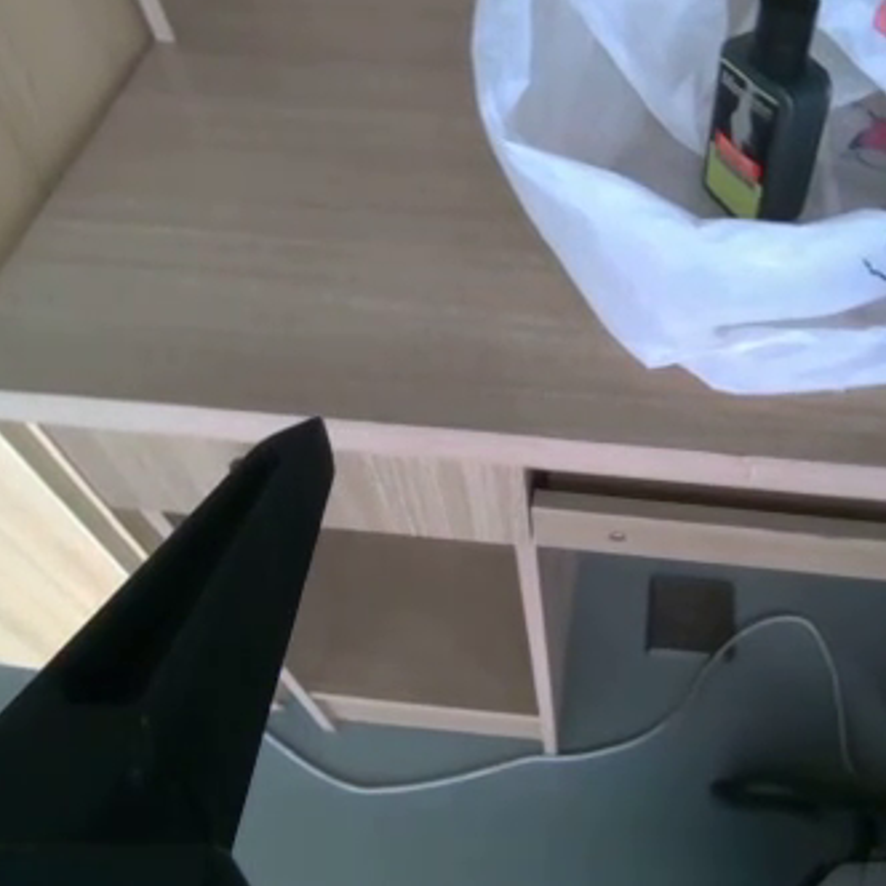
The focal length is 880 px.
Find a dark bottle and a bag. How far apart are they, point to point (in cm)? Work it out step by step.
Dark bottle: pixel (775, 81), depth ≈ 44.7 cm
Bag: pixel (785, 308), depth ≈ 40.4 cm
Gap across the image ≈ 12.6 cm
Depth gap = 44.7 − 40.4 = 4.3 cm
Distance = √(gap across the image² + depth gap²) = √(12.6² + 4.3²) = 13.3 cm
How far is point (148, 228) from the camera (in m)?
0.522
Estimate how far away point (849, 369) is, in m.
0.428
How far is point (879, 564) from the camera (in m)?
0.547
